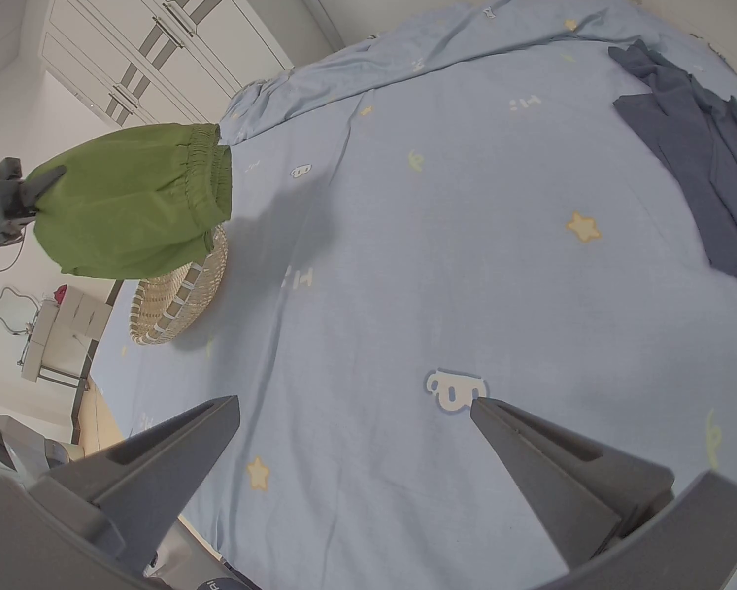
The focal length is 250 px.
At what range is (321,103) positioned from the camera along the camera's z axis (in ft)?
1.856

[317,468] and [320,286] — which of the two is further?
[320,286]

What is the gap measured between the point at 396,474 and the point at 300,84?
929 mm

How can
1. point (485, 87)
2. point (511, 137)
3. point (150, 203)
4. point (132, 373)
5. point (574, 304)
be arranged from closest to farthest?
point (574, 304) < point (150, 203) < point (511, 137) < point (485, 87) < point (132, 373)

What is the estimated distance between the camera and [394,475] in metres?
0.193

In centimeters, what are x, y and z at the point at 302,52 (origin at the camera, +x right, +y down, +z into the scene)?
(-30.8, -118.0, 90.5)

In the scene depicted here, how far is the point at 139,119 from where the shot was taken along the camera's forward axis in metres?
1.139

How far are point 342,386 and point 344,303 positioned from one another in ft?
0.294

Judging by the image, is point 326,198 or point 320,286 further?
point 326,198

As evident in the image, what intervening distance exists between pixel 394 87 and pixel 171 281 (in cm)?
66.9

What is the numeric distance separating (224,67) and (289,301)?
142.2cm

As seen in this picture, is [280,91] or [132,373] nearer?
[132,373]

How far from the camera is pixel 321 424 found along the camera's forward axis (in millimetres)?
237

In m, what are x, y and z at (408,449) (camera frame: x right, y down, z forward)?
(0.035, 0.131, 0.199)

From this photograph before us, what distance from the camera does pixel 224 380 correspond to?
0.311 m

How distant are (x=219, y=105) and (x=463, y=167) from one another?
1.575m

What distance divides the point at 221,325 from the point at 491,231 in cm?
39.1

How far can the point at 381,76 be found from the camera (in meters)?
0.484

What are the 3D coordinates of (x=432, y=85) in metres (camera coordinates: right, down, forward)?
(0.136, -0.414, 0.408)

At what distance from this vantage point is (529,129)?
27.5cm

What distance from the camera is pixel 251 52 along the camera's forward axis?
813mm

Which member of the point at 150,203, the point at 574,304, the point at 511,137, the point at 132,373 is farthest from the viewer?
the point at 132,373

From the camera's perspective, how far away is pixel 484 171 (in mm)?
280
